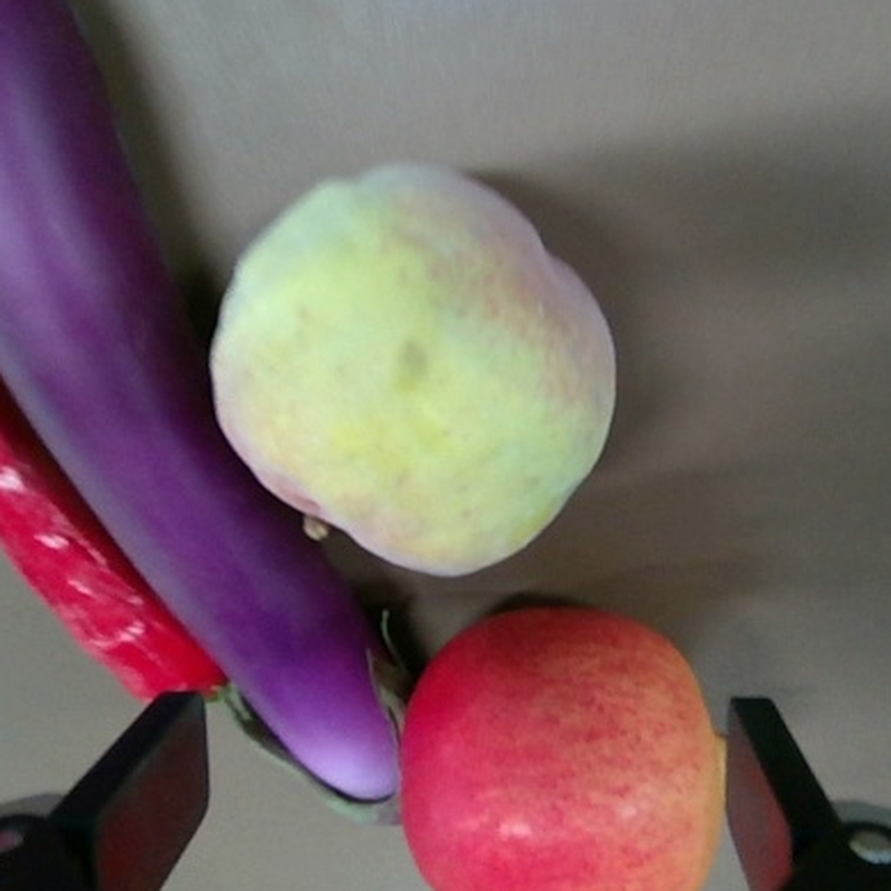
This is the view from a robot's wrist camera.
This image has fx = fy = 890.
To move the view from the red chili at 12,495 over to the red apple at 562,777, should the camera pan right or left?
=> right
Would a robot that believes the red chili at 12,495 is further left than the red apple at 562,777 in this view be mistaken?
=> no
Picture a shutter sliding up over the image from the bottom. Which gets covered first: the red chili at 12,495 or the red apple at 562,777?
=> the red apple
